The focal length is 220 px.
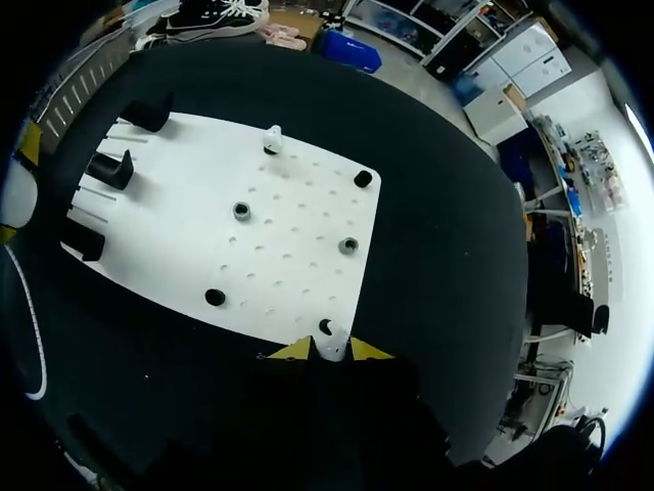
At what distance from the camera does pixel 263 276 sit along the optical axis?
142 millimetres

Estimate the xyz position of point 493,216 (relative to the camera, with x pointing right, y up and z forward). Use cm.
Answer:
(25.1, 6.3, 26.3)

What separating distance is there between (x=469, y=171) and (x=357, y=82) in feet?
0.678

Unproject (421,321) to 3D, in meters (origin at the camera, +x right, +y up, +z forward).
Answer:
(0.086, -0.062, 0.186)

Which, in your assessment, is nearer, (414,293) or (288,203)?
(288,203)

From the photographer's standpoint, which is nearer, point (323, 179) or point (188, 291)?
point (188, 291)

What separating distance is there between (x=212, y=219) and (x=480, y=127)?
2640 millimetres

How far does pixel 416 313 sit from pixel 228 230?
0.571 ft

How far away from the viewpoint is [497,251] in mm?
252

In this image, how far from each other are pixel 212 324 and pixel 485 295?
304 millimetres

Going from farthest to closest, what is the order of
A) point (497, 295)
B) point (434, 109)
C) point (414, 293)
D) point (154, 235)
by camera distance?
point (434, 109)
point (497, 295)
point (414, 293)
point (154, 235)

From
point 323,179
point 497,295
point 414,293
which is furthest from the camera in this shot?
point 497,295

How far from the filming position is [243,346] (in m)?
0.136

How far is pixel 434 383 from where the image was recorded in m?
0.184

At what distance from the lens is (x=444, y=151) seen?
0.243 m

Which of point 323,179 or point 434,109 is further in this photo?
point 434,109

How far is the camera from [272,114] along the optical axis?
0.169m

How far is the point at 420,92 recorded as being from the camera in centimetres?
152.4

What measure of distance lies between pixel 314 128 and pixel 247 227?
11.8cm

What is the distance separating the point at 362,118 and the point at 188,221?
202 mm

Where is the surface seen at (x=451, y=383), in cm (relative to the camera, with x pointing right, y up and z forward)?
(13.9, -14.7, 19.2)

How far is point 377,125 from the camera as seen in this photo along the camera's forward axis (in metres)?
0.208

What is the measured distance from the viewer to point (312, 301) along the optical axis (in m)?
0.150
